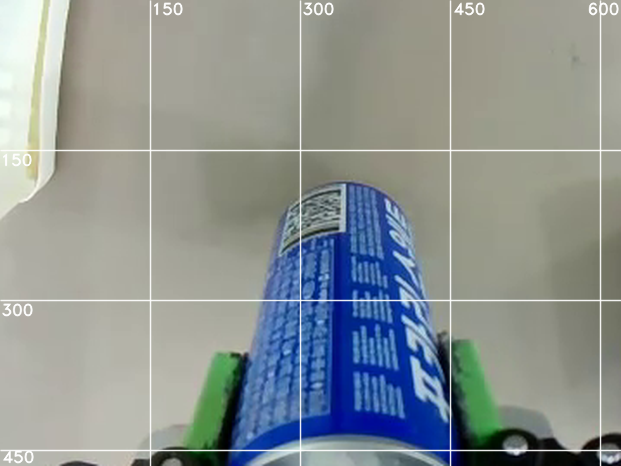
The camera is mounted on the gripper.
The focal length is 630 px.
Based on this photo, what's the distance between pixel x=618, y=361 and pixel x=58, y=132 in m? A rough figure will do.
approx. 0.26 m
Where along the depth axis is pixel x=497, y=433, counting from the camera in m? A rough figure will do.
approx. 0.12 m
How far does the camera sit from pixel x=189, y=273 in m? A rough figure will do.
approx. 0.26 m
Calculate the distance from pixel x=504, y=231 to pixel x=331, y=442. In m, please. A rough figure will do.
approx. 0.15 m
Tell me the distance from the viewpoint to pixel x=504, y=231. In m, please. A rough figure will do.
approx. 0.24 m
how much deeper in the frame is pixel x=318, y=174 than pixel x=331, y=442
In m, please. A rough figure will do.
approx. 0.13 m
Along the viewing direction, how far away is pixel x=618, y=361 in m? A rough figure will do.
approx. 0.26 m
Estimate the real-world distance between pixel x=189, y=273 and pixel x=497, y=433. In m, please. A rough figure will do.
approx. 0.17 m
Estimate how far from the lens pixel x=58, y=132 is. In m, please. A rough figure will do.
approx. 0.23 m
